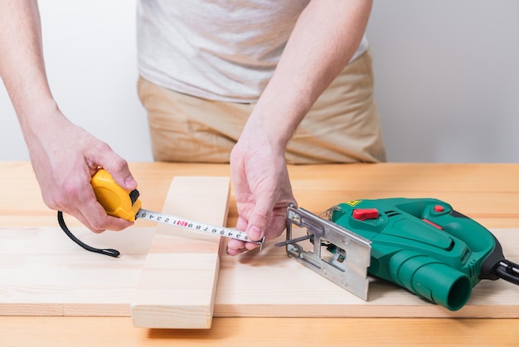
distance from the tape measure seen at [134, 212] to the metal base plate of jigsaw seen at [328, 250], in mm? -> 249
I want to know how far the green jigsaw body seen at [421, 246] is from the camera. In mm, please. -> 1019
How much does the tape measure seen at [134, 212] measure along its longest side, in mm? -> 256
Find the true width of the metal base plate of jigsaw seen at [328, 250]. In mm, please. -> 62
Width across the wooden board seen at [182, 258], please. In mm, please. -> 85
